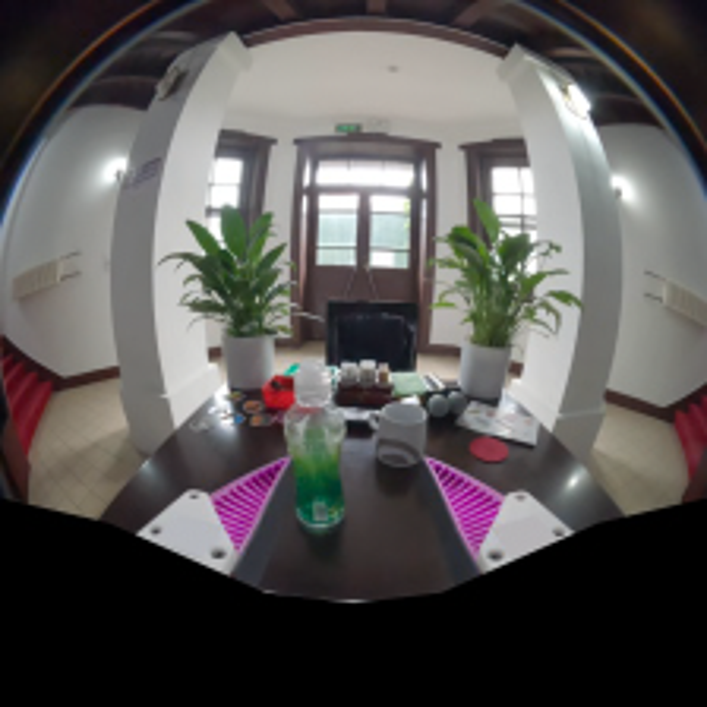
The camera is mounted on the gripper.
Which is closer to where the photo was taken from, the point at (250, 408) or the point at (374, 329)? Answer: point at (250, 408)
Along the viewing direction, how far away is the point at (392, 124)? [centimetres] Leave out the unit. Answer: 275.4
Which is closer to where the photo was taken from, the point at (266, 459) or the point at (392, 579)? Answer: point at (392, 579)
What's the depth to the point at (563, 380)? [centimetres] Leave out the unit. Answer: 107.8
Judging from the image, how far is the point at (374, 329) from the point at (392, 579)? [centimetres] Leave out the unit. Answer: 100.2
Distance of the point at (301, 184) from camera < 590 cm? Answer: Yes
